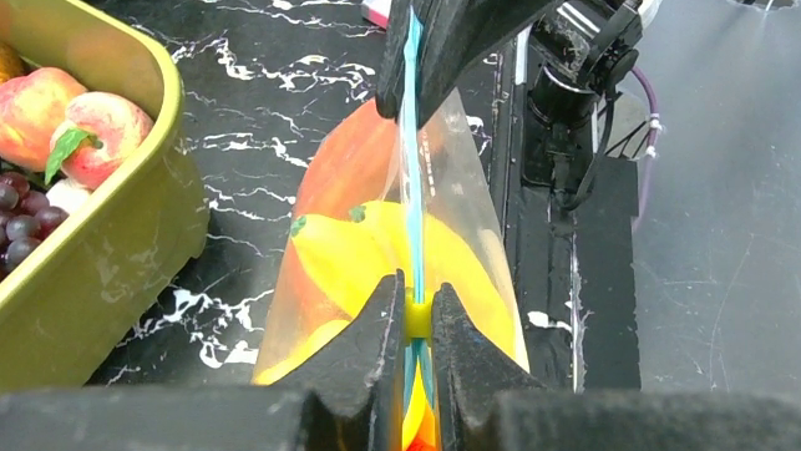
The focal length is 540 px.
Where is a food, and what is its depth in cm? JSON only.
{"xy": [19, 115], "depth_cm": 38.4}
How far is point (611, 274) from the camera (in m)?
0.476
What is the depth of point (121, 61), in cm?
36.6
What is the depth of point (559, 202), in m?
0.502
